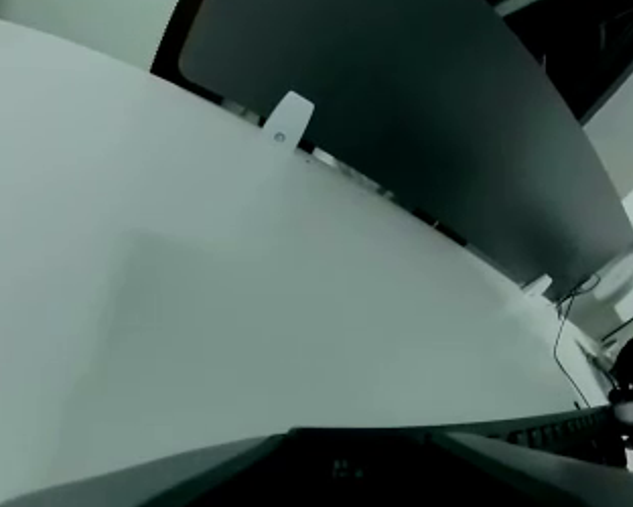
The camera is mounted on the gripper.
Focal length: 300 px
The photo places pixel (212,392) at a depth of 125 millimetres.
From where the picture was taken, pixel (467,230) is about 444 millimetres away.
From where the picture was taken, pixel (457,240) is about 488 millimetres away.
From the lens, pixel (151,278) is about 150 millimetres away.
